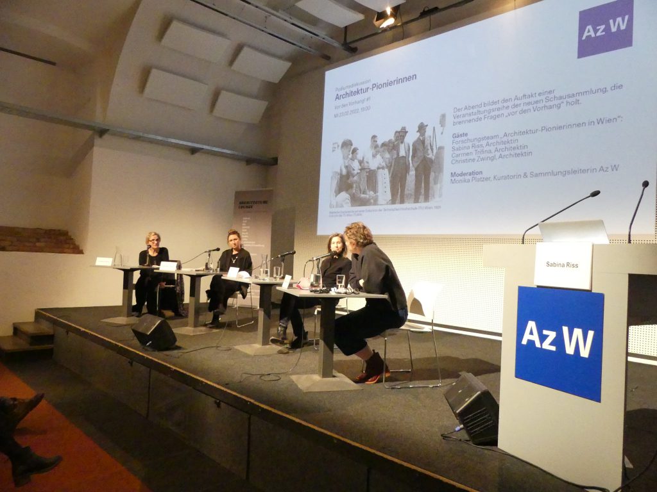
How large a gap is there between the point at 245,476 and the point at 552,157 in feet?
12.3

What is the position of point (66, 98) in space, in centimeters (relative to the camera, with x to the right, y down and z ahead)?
(-413, -233, 707)

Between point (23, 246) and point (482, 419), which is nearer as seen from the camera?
point (482, 419)

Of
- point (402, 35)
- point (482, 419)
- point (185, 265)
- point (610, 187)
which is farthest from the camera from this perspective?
point (185, 265)

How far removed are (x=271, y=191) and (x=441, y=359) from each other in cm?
425

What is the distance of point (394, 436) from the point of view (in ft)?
6.82

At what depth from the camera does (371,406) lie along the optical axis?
253 cm

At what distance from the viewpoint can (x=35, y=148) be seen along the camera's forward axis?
6781 millimetres

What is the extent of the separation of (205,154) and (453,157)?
14.9ft

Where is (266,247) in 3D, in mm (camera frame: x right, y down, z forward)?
(-989, 26, 7164)

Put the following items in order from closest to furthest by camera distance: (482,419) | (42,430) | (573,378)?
(573,378)
(482,419)
(42,430)

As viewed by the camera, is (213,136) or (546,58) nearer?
(546,58)

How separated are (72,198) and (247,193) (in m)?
2.69

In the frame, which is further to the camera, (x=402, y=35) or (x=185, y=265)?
(x=185, y=265)

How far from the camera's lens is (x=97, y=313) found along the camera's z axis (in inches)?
224

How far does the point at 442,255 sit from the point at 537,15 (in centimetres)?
264

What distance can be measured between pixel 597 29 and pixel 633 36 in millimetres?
311

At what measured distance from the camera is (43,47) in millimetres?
6441

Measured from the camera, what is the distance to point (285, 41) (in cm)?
672

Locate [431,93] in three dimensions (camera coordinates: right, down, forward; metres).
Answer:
(1.18, -1.76, 5.16)

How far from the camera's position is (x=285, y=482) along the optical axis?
219 cm

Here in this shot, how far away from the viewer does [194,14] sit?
6035mm

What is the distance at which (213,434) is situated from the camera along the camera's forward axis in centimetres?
270
